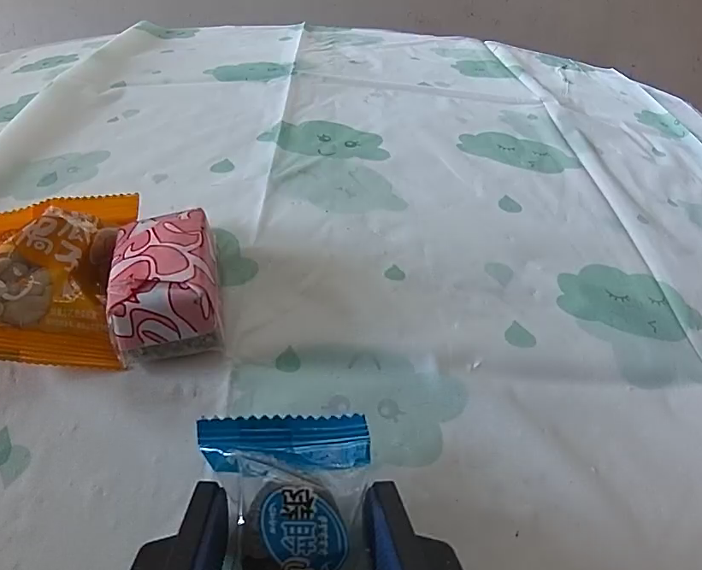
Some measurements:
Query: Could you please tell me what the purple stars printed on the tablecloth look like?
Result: The tablecloth is actually printed with green clouds and drops, not purple stars.
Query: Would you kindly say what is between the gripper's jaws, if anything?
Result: A dark snack in a blue-and-clear wrapper
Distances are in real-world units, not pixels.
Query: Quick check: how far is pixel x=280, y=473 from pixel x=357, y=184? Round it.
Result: 16 cm
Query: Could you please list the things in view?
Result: Orange packet, pink-and-white wrapped block, blue-and-clear wrapped snack, patterned tablecloth, gripper jaws
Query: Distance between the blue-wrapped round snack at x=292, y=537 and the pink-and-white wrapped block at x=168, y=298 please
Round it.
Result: 8 cm
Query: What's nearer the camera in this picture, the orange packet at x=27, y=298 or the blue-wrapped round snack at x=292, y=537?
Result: The blue-wrapped round snack
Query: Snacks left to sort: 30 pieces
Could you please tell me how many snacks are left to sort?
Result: 30 pieces
